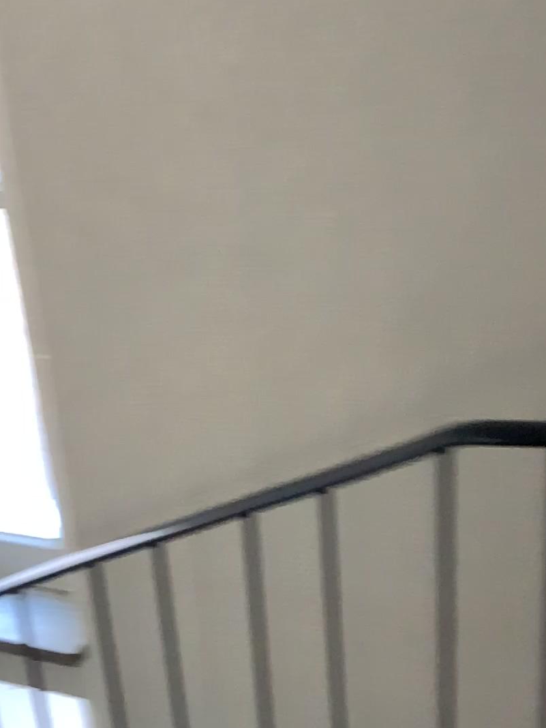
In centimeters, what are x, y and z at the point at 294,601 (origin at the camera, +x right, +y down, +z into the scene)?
(4, 46, 211)

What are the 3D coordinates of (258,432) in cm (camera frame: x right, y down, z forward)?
(-3, 12, 197)

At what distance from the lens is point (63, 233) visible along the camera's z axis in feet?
6.44

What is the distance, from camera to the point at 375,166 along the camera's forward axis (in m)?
1.68

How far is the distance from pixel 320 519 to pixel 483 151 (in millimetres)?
708

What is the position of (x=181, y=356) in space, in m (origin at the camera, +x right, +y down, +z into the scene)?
(-0.16, -0.01, 1.96)

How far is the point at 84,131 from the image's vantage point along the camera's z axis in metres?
1.85

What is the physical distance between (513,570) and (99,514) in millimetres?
834

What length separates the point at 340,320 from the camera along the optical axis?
1814mm

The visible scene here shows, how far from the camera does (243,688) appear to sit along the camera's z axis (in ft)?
7.41

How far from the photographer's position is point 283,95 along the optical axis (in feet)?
5.52

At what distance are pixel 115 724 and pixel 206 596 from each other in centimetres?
45

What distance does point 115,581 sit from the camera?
7.49 ft

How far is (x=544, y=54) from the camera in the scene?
1.51 metres

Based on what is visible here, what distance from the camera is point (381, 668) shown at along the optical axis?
209 centimetres
